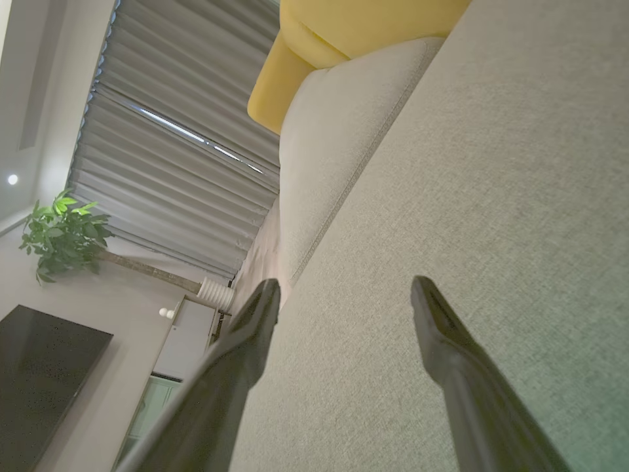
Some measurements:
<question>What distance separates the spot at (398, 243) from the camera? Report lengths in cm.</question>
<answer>24.3 cm.</answer>
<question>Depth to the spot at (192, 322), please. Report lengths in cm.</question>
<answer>287.8 cm.</answer>
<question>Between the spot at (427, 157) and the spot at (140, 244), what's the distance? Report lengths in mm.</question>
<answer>4320 mm.</answer>
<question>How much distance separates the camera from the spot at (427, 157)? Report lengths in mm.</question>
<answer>265 mm.</answer>
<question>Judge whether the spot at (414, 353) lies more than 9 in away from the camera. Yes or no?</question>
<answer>No.</answer>
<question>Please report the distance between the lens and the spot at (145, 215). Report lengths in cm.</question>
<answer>387.6 cm.</answer>
